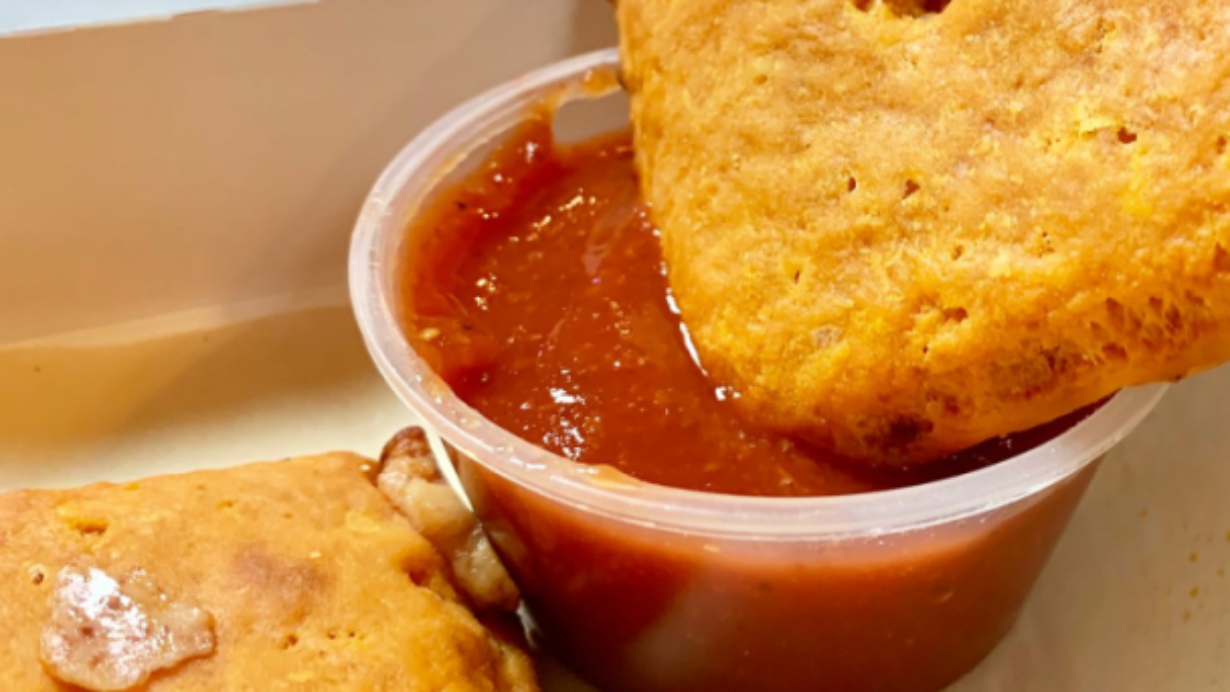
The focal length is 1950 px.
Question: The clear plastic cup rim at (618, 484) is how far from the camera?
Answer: About 14.7 centimeters from the camera.

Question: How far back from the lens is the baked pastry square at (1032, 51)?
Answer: About 13.9 centimeters.

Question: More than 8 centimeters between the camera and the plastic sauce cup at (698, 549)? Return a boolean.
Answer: True

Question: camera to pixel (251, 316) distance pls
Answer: 19.8 centimeters, roughly.

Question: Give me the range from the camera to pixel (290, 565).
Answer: Close to 15.2 centimeters.

